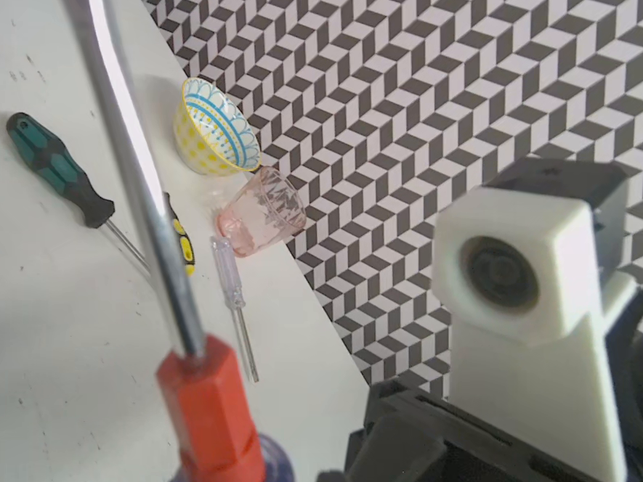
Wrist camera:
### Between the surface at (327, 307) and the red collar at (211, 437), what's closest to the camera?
red collar at (211, 437)

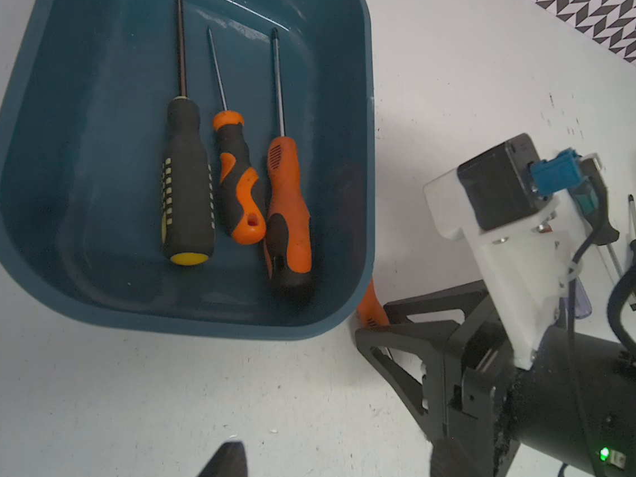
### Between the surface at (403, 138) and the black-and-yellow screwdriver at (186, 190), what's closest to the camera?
black-and-yellow screwdriver at (186, 190)

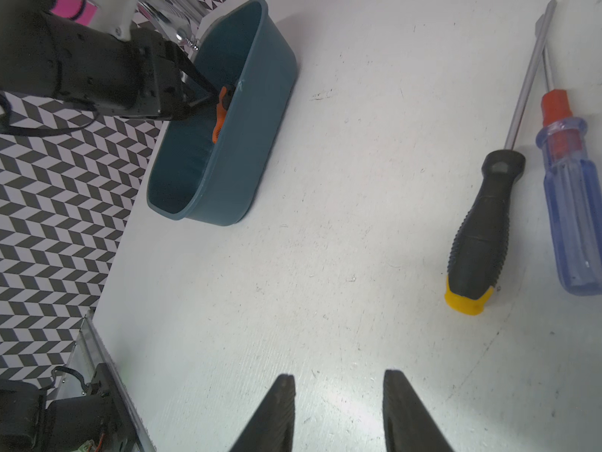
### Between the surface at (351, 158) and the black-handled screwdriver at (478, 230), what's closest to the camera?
black-handled screwdriver at (478, 230)

